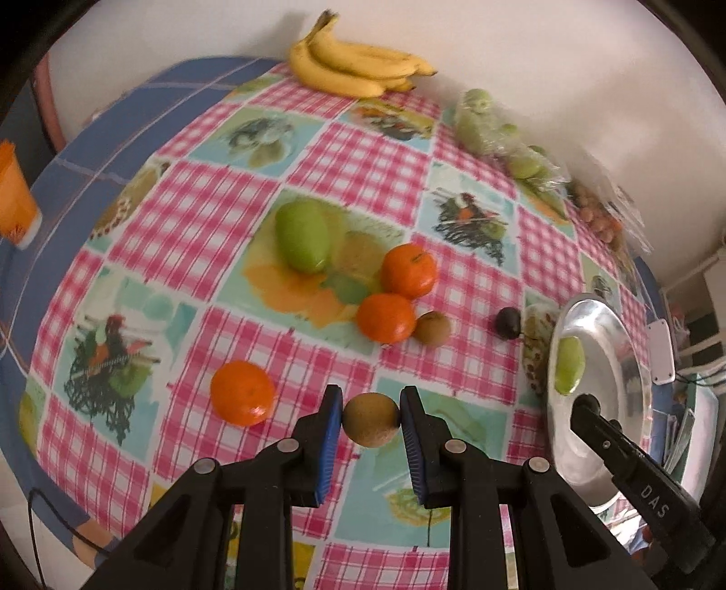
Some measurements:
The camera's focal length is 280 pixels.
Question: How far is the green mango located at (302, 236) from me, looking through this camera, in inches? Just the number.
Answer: 6.7

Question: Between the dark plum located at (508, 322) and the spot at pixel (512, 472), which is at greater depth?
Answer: dark plum located at (508, 322)

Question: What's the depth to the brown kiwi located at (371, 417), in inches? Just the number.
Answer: 4.2

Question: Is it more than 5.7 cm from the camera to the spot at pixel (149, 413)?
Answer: yep

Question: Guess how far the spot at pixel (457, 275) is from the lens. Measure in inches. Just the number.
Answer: 9.0

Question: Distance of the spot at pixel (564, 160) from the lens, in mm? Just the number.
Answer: 359

